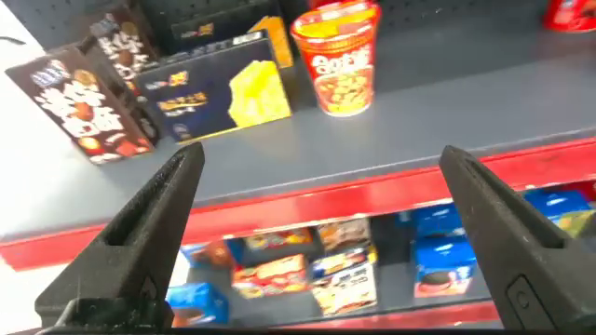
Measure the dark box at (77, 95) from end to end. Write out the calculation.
Real span ≈ 14.5 cm
Opposite edges: (48, 52), (120, 158)
Span in pixels = sqrt((120 - 48)^2 + (158 - 52)^2) = 128 px
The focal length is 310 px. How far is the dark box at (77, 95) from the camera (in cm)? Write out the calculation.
Distance = focal length * real span / span in pixels = 310 * 14.5 / 128 = 35.1 cm
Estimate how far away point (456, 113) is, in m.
0.335
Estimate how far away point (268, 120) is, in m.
0.393
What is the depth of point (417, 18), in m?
0.482
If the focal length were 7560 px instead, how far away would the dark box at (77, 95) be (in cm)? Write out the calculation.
Distance = focal length * real span / span in pixels = 7560 * 14.5 / 128 = 856.4 cm
